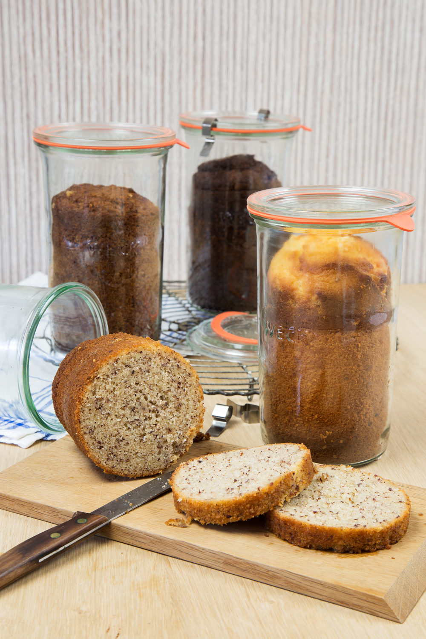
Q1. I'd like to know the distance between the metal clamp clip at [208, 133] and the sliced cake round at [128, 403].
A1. It comes to 34 centimetres.

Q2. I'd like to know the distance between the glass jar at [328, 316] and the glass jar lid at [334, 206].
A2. It comes to 9 centimetres.

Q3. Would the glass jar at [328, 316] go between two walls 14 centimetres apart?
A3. yes

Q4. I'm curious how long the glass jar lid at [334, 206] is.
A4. 11 centimetres, roughly.

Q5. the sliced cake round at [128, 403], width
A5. 9 centimetres or so.

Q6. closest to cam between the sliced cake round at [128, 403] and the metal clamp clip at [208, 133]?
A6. Should be the sliced cake round.

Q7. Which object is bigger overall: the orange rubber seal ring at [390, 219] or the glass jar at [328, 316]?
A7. I'd go with the glass jar.

